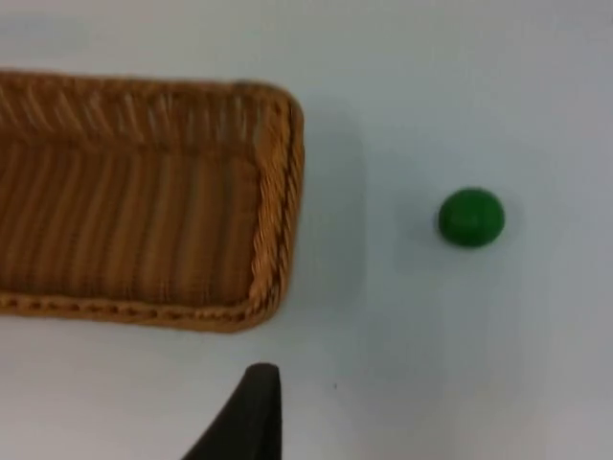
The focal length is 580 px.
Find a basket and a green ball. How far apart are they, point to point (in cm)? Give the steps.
Basket: pixel (149, 192), depth ≈ 43.5 cm
Green ball: pixel (471, 216), depth ≈ 39.0 cm
Offset across the image ≈ 22.7 cm
Depth offset = 43.5 − 39.0 = 4.5 cm
Total distance = √(offset across the image² + depth offset²) = √(22.7² + 4.5²) = 23.1 cm
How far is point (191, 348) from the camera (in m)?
0.40
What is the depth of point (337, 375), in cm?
38.4
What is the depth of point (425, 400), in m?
0.38
